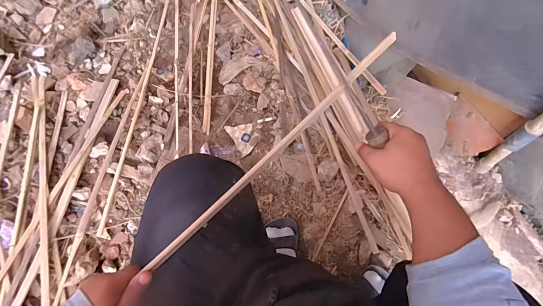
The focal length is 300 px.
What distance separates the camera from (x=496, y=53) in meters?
0.592

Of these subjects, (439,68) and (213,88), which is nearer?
(439,68)

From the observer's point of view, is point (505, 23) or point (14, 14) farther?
point (14, 14)

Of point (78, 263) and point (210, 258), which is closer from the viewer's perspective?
point (210, 258)

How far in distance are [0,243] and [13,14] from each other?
0.890 meters

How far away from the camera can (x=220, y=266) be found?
41.9 cm

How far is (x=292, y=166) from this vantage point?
0.848 m

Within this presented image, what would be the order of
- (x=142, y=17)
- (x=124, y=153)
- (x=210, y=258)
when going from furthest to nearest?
(x=142, y=17) → (x=124, y=153) → (x=210, y=258)

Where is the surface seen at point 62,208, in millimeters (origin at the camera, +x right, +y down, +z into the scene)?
(-554, 147, 801)

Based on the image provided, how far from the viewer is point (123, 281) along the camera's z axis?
0.390 meters

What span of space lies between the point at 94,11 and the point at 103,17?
4.4cm

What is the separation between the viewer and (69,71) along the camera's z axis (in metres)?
1.007

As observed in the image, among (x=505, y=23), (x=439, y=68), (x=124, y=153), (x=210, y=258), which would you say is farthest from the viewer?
(x=124, y=153)

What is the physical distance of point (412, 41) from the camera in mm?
726

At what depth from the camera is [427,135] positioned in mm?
807

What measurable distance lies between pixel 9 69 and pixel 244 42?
784 mm

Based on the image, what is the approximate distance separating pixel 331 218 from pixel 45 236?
73.2 centimetres

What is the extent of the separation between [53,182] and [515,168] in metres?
1.199

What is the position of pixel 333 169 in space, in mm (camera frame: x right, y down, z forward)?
(166, 45, 804)

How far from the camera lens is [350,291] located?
0.294 metres

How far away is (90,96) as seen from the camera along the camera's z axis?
0.959m

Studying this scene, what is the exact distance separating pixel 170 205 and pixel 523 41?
66.5 cm

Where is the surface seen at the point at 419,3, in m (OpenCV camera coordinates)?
(0.325, -0.329, 0.665)
